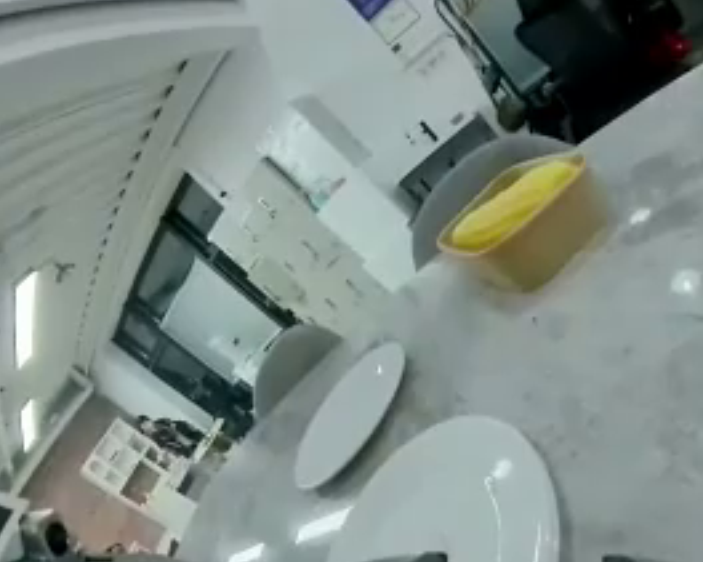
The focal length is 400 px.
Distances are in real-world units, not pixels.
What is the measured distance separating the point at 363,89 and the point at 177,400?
425.4 centimetres

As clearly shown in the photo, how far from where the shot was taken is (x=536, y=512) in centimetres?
12.8

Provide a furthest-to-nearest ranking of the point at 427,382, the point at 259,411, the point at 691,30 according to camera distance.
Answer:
1. the point at 691,30
2. the point at 259,411
3. the point at 427,382

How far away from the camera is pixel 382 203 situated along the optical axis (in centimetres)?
292.6

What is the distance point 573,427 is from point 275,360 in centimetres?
64.4

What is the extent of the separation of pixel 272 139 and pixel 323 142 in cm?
39.8

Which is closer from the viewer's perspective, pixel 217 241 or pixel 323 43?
pixel 323 43

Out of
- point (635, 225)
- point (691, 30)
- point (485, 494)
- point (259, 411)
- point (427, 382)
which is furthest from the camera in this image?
point (691, 30)

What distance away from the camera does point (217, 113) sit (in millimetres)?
3435

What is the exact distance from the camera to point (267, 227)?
3.380 m

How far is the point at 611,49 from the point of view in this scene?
1.685 meters

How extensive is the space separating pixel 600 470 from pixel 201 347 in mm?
5205

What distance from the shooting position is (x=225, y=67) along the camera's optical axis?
3.248 metres

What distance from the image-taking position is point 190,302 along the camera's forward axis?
4.680m

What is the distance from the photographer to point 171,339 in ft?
16.324

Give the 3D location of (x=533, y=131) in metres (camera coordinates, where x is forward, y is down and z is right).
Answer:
(2.609, -1.099, 1.190)

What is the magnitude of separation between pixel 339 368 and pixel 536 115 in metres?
2.695

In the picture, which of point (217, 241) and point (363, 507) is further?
point (217, 241)

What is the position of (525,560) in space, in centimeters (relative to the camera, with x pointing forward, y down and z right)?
(11.6, 10.4, 5.7)

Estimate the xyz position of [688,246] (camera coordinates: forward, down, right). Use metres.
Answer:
(0.163, -0.027, 0.172)

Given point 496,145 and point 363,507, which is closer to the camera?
point 363,507

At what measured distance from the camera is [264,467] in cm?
50.7

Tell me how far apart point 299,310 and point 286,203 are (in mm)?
928
